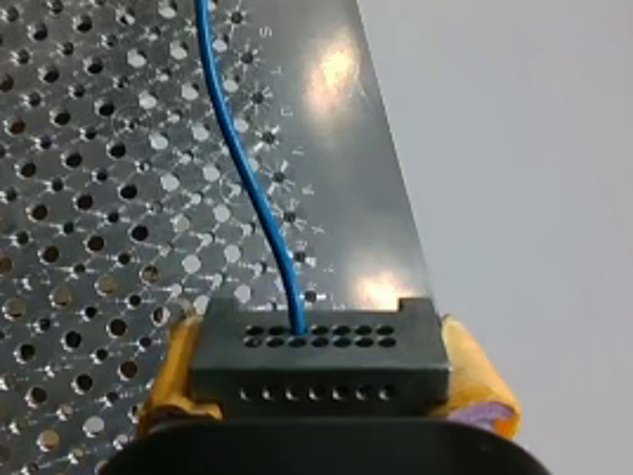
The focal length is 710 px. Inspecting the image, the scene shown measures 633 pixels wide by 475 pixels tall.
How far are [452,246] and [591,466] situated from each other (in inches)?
5.59

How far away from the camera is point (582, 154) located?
0.390m

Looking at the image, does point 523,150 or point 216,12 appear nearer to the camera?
point 216,12

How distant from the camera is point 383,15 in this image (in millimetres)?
365

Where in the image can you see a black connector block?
[320,353]

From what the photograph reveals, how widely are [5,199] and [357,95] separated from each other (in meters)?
0.172

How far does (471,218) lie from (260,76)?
0.131 m

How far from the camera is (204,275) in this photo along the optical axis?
0.331m

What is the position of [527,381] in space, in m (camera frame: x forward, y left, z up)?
(0.378, -0.112, -0.076)

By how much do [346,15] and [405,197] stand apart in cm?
9.5

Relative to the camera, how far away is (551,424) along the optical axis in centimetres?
38.0

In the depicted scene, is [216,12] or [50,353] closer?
[50,353]

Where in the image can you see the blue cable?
(239, 168)

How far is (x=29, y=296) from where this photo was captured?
12.39 inches

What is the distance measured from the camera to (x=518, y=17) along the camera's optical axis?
0.382 m

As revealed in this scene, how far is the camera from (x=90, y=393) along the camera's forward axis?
1.040ft

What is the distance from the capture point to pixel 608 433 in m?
0.388

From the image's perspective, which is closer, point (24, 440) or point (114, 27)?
point (24, 440)

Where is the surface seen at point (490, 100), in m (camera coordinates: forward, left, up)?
(0.378, -0.092, 0.072)
